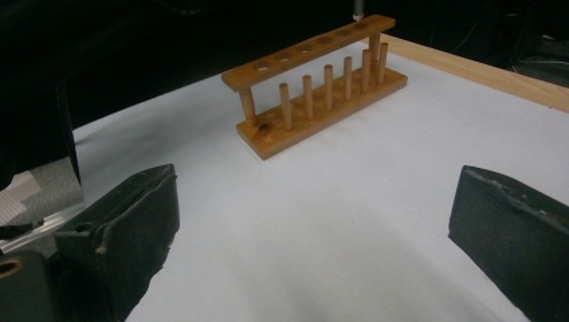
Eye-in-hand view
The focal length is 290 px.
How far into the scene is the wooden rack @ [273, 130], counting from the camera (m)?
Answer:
Around 0.351 m.
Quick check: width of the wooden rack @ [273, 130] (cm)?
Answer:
Around 10.6 cm.
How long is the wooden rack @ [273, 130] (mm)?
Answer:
Around 195 mm.
